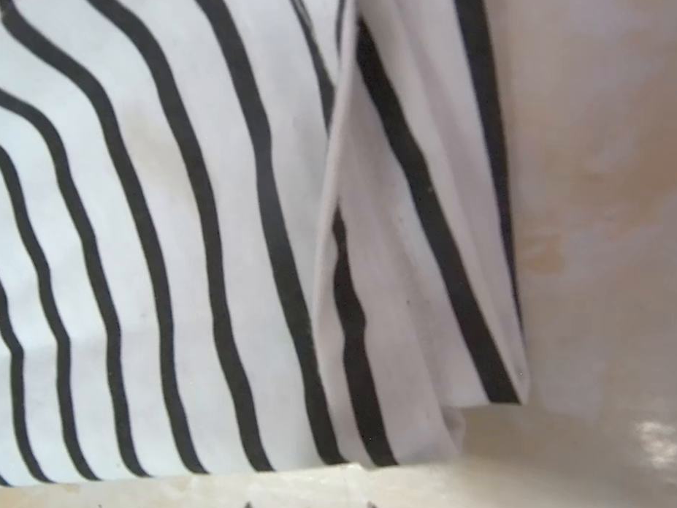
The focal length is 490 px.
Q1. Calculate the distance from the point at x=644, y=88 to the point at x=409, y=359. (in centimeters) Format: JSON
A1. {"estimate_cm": 6.6}

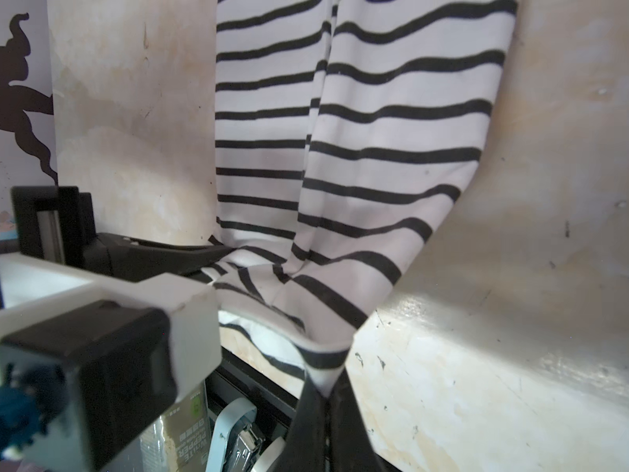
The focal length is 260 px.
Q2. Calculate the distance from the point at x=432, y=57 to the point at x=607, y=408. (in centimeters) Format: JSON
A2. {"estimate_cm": 15.1}

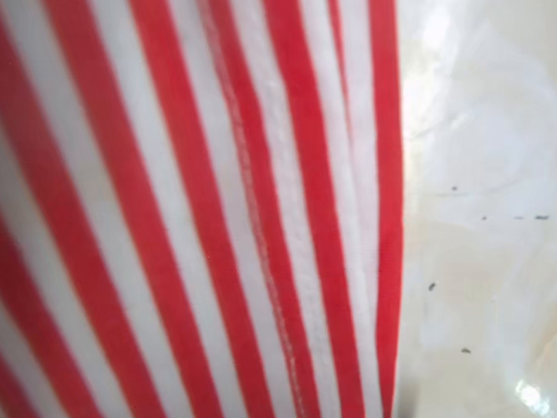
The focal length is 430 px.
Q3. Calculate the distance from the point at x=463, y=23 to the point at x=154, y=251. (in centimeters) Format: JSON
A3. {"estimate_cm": 6.1}

